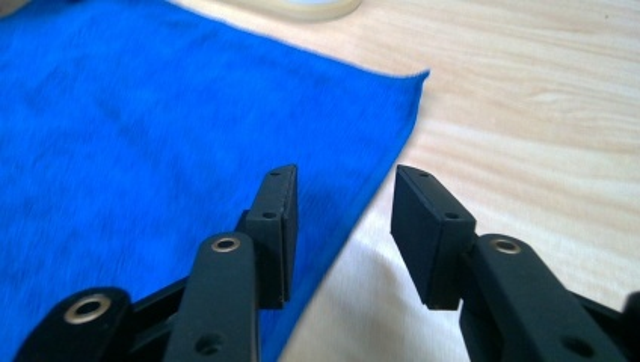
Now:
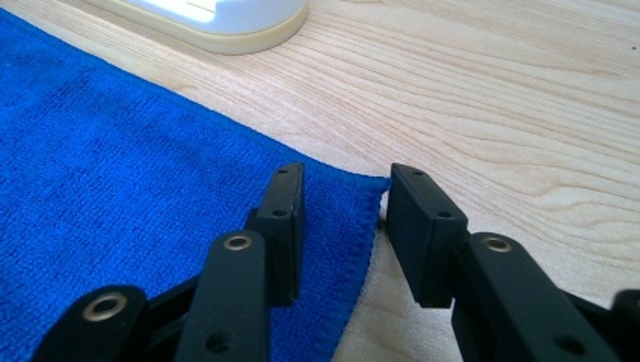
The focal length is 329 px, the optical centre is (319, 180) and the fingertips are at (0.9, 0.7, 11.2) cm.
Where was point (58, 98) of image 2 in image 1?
[198, 43]
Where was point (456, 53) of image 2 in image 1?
[472, 20]
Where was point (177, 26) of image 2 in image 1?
[271, 3]
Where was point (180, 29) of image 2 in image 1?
[274, 6]
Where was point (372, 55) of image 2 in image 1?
[409, 22]
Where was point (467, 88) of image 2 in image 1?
[478, 39]
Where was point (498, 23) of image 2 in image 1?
[502, 3]
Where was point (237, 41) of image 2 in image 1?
[317, 10]
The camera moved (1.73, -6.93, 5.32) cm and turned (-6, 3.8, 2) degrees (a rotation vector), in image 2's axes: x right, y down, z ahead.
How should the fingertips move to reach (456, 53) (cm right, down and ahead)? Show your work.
In image 1: (472, 20)
Lens distortion: small
With the camera's turn undone = (472, 20) rotated by (6, -3.8, -2) degrees = (448, -25)
Parallax in y = -25 - 53 = -78 px
Pixels from centre = -25 - 180 = -205 px
Depth = (focal length * move down - pixels from centre * move ahead) / parallax = (329 * (-6.93) - (-205) * 5.32) / (-78) = (-2279.97 - (-1090.6)) / (-78) = -1189.37 / (-78) = 15.2 cm
Right of the camera = (x - centre x) * depth / focal length = (456 - 319) * 15.2 / 329 = 6.3 cm
Down from the camera = (y - centre y) * depth / focal length = (53 - 180) * 15.2 / 329 = -5.9 cm
Offset = (right, down, depth) - fingertips = (6.3, -5.9, 15.2) - (0.9, 0.7, 11.2) = (5.4, -6.6, 4.0) cm
Would closing now pinch that exact spot? no
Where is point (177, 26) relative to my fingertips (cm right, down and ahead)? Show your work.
In image 1: (271, 3)
Lens distortion: small
With the camera's turn undone = (271, 3) rotated by (6, -3.8, -2) degrees = (237, -45)
Parallax in y = -45 - 26 = -71 px
Pixels from centre = -45 - 180 = -225 px
Depth = (focal length * move down - pixels from centre * move ahead) / parallax = (329 * (-6.93) - (-225) * 5.32) / (-71) = (-2279.97 - (-1197)) / (-71) = -1082.97 / (-71) = 15.3 cm
Right of the camera = (x - centre x) * depth / focal length = (177 - 319) * 15.3 / 329 = -6.6 cm
Down from the camera = (y - centre y) * depth / focal length = (26 - 180) * 15.3 / 329 = -7.2 cm
Offset = (right, down, depth) - fingertips = (-6.6, -7.2, 15.3) - (0.9, 0.7, 11.2) = (-7.5, -7.9, 4.1) cm
Would closing now pinch that exact spot? no
